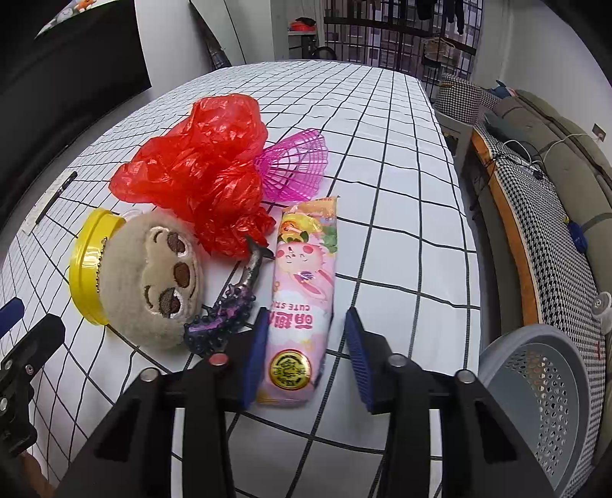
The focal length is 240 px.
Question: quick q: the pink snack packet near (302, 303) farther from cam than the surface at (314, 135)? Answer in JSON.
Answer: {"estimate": false}

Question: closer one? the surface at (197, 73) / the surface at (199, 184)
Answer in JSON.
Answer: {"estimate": "surface at (199, 184)"}

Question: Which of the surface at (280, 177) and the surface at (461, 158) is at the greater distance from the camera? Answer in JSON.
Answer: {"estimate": "surface at (461, 158)"}

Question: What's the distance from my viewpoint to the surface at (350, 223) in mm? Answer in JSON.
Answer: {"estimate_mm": 167}

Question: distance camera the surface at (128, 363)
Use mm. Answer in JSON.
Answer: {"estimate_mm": 108}

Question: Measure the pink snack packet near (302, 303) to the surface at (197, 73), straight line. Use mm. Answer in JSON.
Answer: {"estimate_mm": 2250}

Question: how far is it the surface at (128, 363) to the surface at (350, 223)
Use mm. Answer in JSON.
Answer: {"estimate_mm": 183}

